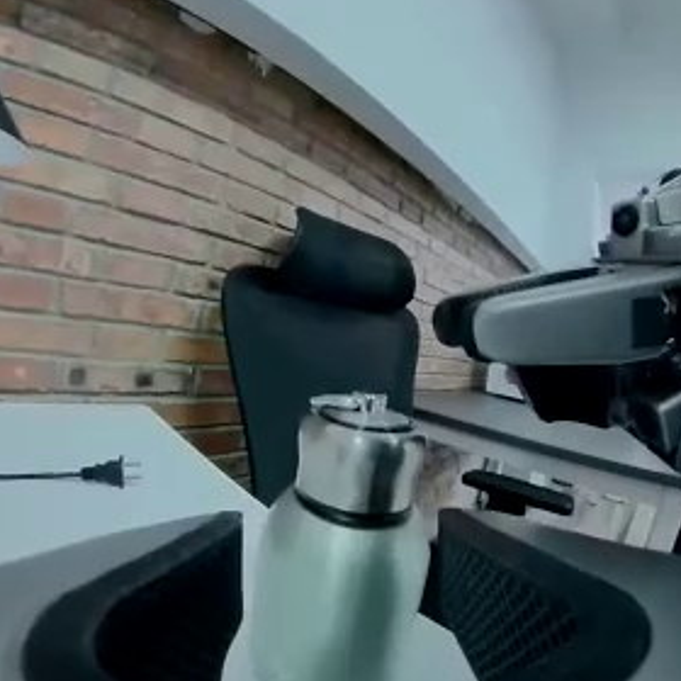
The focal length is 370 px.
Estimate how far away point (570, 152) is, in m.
1.83
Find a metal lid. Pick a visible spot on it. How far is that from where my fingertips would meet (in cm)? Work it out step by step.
Where the fingertips would meet: pixel (372, 509), depth ≈ 11.0 cm
Metal lid: pixel (358, 448), depth ≈ 12.2 cm
Forward = object depth - fingertip depth = 12.2 - 11.0 = 1.2 cm
Right of the fingertips ≈ -0.4 cm
Down from the fingertips ≈ -1.6 cm
Straight-line distance = √(forward² + right² + down²) = √(1.2² + (-0.4)² + (-1.6)²) = 2.0 cm
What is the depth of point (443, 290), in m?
1.26
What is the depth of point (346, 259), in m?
0.70
